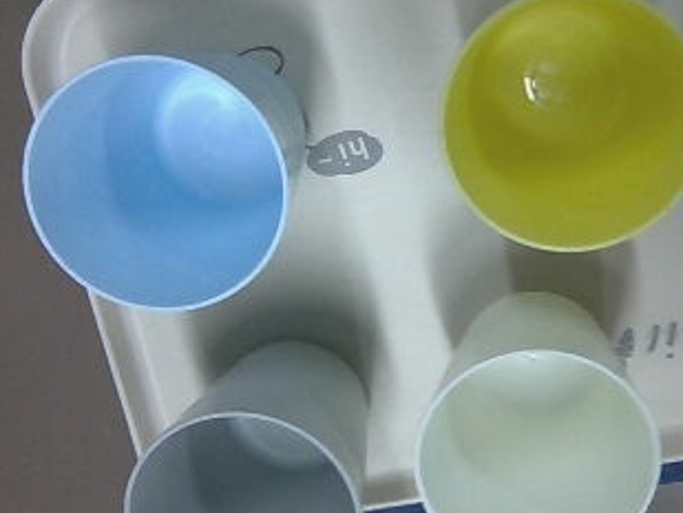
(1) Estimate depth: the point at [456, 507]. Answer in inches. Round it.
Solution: 13 inches.
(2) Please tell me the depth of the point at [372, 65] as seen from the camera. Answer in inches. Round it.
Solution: 14 inches.
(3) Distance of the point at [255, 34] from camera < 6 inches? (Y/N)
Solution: N.
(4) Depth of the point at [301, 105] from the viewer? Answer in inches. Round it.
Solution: 15 inches.
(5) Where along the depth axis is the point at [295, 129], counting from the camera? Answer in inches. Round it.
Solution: 14 inches.
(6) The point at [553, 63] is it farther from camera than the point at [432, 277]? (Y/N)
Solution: N.
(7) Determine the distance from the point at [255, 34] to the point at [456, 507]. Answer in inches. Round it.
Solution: 7 inches.
